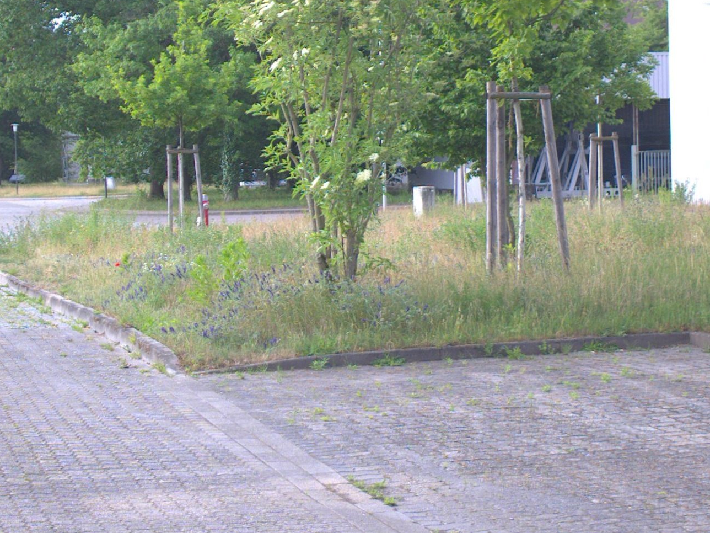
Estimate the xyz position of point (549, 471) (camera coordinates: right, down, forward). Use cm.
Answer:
(106, 110, 1033)

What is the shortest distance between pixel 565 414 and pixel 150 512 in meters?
3.72

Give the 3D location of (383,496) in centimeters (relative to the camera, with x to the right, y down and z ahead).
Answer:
(15, 118, 982)

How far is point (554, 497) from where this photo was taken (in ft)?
31.4

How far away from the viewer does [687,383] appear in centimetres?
1357

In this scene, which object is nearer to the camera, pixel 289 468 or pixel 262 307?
pixel 289 468

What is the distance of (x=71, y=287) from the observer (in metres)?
25.0

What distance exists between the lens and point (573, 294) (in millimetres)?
16230

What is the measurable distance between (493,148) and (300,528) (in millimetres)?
12945

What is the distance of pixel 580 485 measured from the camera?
982 centimetres

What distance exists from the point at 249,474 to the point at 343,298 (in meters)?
5.70

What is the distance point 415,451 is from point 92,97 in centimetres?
6824

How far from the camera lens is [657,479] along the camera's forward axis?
1000 cm

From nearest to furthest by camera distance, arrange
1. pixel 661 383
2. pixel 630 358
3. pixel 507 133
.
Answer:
1. pixel 661 383
2. pixel 630 358
3. pixel 507 133

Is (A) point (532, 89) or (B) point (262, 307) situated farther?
(A) point (532, 89)

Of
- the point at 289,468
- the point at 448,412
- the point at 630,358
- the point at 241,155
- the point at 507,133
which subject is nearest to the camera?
the point at 289,468

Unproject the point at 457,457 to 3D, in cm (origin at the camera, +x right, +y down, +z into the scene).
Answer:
(58, 107, 1075)

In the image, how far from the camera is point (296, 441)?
11.6 meters

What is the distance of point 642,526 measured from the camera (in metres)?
8.73

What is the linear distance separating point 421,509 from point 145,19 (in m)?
68.8

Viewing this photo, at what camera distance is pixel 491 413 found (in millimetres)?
12415

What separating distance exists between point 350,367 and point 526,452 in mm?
4063

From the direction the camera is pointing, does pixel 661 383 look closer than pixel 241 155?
Yes
